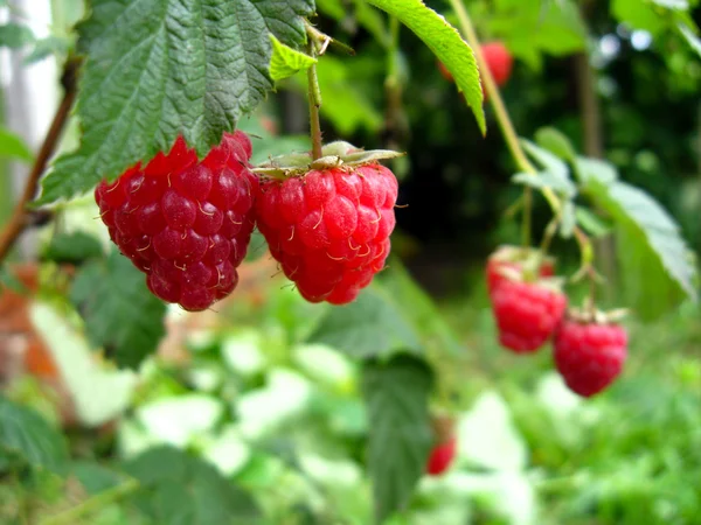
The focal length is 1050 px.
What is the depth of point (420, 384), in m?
0.285
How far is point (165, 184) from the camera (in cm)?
14.3
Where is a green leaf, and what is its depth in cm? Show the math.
Location: (641, 242)
Edges: (590, 159), (677, 305)
Span in the image = sqrt((677 - 590)**2 + (305 - 159)**2) = 170 px
Actual span ~ 3.8 cm
Distance = focal length * actual span / span in the image = 1050 * 3.8 / 170 = 23.5 cm
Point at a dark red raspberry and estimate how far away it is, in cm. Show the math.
Location: (186, 221)
Edges: (162, 298), (226, 134)
Span in the image = sqrt((226 - 162)**2 + (298 - 134)**2) = 176 px
Actual span ~ 2.4 cm
Distance = focal length * actual span / span in the image = 1050 * 2.4 / 176 = 14.3 cm
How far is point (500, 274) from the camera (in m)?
0.258
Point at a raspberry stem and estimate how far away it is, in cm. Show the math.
Location: (314, 104)
Edges: (311, 37), (316, 159)
Span in the image = sqrt((316 - 311)**2 + (159 - 37)**2) = 122 px
Actual span ~ 1.6 cm
Distance = focal length * actual span / span in the image = 1050 * 1.6 / 122 = 13.8 cm
